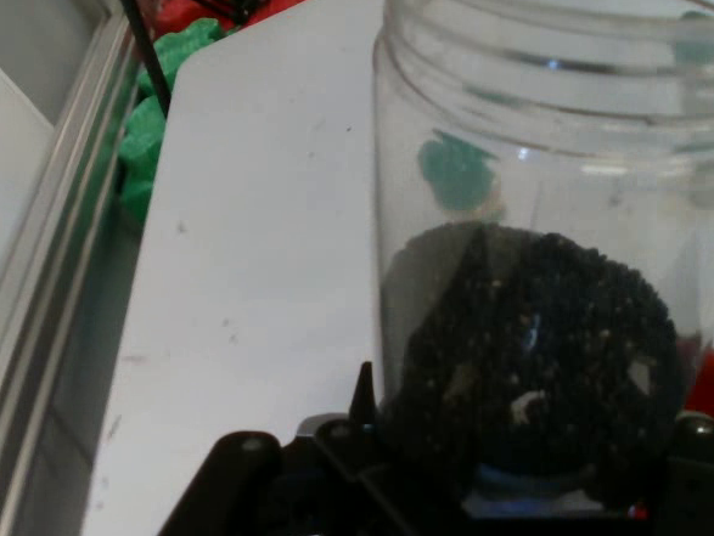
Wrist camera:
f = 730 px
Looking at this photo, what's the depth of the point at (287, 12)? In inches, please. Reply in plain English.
From the lens, the point at (287, 12) is about 31 in away.
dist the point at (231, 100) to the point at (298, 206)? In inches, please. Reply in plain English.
Between the point at (231, 100) and the point at (298, 206), the distance is 8 in.
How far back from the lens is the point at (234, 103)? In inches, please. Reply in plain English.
The range from the camera to the point at (234, 103) is 28 in.
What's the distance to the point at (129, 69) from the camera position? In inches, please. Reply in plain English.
Looking through the camera, the point at (129, 69) is about 39 in away.
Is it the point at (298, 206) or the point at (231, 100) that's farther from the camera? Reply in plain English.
Between the point at (231, 100) and the point at (298, 206), the one that lies farther from the camera is the point at (231, 100).
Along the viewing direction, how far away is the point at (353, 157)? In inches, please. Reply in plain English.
In camera coordinates, the point at (353, 157) has a depth of 23 in.
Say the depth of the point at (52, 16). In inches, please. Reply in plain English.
The point at (52, 16) sits 38 in from the camera.
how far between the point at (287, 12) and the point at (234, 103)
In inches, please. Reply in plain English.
As the crow flies, the point at (287, 12) to the point at (234, 103) is 6 in.
